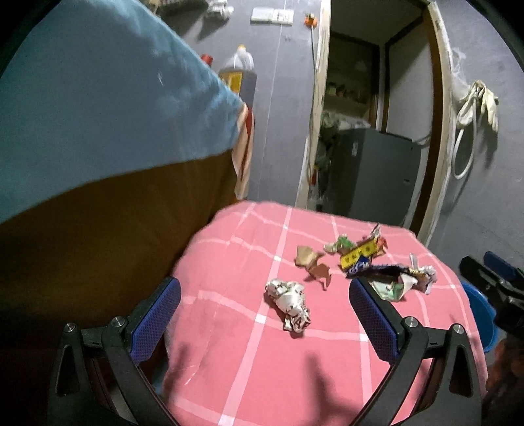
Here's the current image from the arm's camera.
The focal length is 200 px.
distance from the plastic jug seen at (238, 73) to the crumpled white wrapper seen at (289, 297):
62 cm
